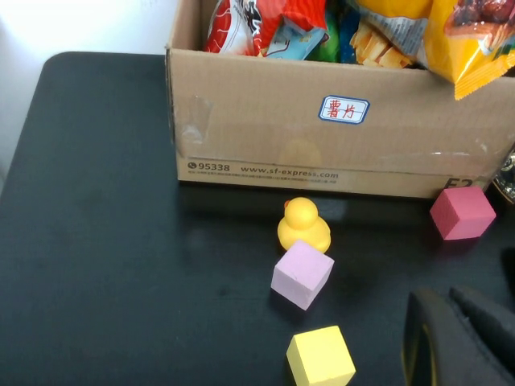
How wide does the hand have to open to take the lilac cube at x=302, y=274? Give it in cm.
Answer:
about 4 centimetres
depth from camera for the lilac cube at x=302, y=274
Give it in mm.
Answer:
about 398 millimetres
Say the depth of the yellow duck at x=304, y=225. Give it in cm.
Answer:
about 44 centimetres
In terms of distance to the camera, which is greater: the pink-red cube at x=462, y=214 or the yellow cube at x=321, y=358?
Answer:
the pink-red cube
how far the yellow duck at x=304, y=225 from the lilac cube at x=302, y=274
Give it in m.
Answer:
about 0.05 metres
